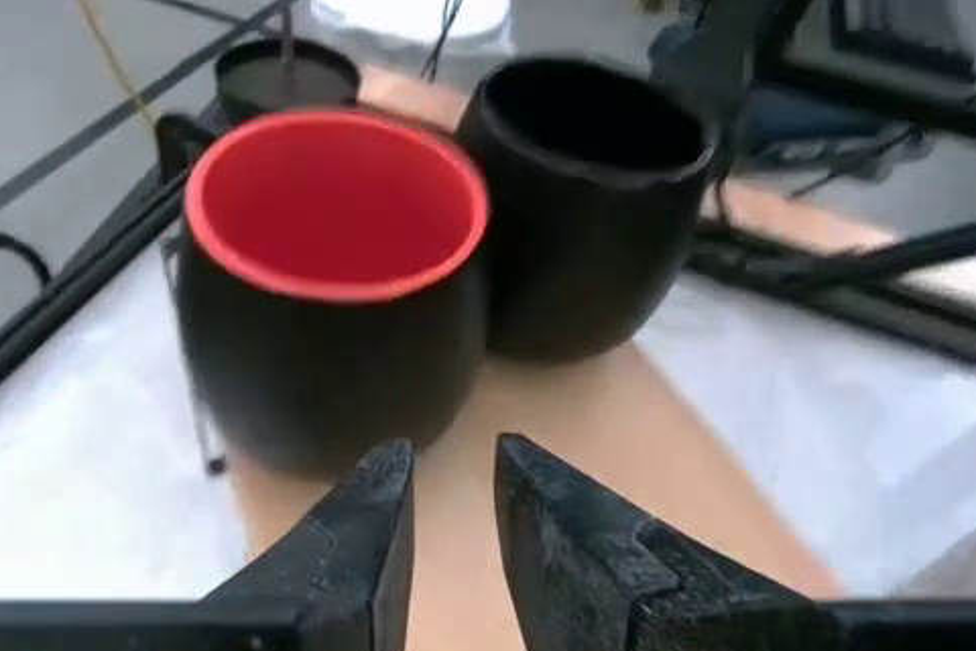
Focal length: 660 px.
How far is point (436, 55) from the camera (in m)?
1.364
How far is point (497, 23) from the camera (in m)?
1.490
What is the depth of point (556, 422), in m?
0.277
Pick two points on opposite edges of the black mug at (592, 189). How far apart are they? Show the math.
Real size ≈ 11.4 cm
Edges: (573, 60), (615, 344)
Size in the image = √((615 - 573)² + (344 - 60)²) = 287 px
